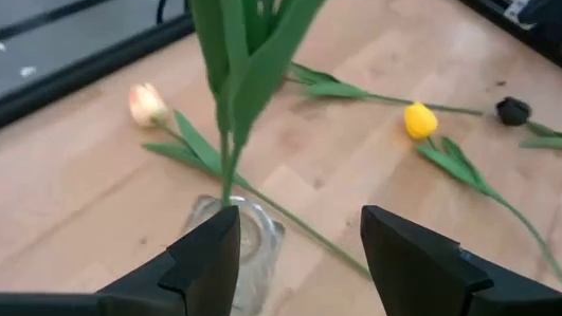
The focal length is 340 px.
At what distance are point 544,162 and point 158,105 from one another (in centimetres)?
51.3

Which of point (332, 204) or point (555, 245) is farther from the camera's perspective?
point (555, 245)

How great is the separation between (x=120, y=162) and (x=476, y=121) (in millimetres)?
468

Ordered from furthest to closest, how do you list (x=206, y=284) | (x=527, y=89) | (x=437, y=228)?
(x=527, y=89)
(x=437, y=228)
(x=206, y=284)

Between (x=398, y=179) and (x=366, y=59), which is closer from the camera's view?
(x=398, y=179)

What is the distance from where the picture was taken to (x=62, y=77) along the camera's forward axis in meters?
0.342

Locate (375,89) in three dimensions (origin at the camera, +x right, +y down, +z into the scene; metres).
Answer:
(0.128, -0.094, 0.475)

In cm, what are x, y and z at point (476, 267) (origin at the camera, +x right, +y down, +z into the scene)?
(3.8, 2.1, 6.7)

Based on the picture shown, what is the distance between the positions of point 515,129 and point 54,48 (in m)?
1.692

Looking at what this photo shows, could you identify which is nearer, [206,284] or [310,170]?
[206,284]

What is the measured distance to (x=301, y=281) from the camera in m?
0.313

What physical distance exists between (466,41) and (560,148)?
0.734 ft

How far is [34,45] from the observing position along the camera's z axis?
143.8 cm

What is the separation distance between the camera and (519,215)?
0.416 meters

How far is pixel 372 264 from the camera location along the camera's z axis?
9.6 cm

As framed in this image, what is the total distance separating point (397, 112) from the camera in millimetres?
462

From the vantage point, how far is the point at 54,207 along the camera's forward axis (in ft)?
0.953

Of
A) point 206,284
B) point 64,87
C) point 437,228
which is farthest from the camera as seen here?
point 437,228

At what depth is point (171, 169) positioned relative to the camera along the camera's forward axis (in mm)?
338

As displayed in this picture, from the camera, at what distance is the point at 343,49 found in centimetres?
50.4

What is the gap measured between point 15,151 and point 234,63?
0.301m

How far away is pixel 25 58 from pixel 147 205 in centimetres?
151.0

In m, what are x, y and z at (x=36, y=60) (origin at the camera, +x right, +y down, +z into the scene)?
(-1.029, -0.410, 1.402)
